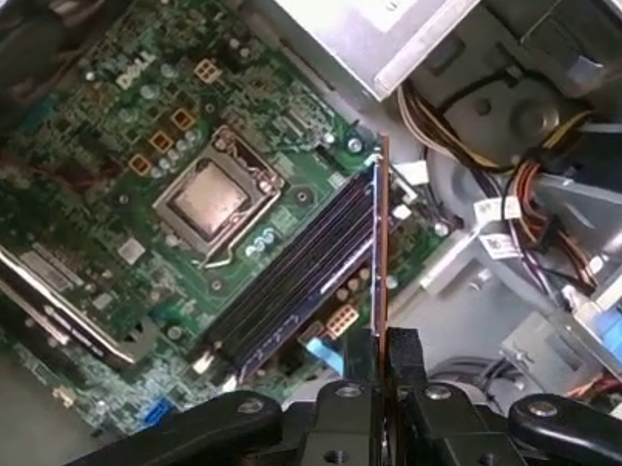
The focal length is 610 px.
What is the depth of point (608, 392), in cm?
31.5
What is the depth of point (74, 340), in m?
0.369
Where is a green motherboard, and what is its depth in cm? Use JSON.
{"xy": [179, 159], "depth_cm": 36.1}
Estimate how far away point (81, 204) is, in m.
0.363
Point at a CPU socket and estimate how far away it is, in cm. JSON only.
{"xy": [227, 187], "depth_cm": 35.9}
